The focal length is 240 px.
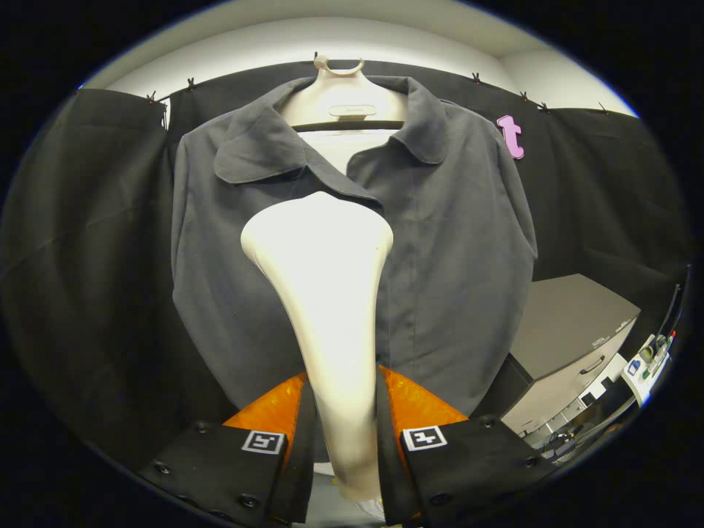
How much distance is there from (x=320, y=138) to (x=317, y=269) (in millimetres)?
175

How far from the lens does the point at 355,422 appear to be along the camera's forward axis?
0.327ft

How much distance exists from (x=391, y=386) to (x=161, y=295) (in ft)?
2.593

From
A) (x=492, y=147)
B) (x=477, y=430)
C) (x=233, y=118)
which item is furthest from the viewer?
(x=492, y=147)

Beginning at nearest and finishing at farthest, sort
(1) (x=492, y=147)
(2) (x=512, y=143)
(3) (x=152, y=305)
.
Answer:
1. (1) (x=492, y=147)
2. (3) (x=152, y=305)
3. (2) (x=512, y=143)

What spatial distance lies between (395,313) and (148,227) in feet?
2.518

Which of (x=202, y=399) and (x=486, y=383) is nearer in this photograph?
(x=486, y=383)

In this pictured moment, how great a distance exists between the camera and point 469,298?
275 millimetres

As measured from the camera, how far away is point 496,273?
274 mm

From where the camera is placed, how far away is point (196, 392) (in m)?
0.587

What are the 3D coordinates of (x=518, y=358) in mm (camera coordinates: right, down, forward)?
(263, 165, 282)

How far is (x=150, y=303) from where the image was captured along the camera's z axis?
529mm

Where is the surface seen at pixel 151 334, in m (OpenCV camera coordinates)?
(-0.605, 0.235, 0.505)

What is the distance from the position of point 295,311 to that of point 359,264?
1.70 inches

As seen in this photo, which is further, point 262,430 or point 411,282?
point 411,282

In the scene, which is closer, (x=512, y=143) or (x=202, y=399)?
(x=202, y=399)

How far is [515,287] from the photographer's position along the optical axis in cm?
27.4

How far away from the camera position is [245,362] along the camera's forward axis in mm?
236

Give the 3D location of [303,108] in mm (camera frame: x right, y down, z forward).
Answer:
(-50, -196, 207)

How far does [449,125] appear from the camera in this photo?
0.227 metres

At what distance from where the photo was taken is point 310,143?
20.7 centimetres

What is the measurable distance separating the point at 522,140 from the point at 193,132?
4.811 feet

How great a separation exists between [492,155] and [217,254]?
358mm
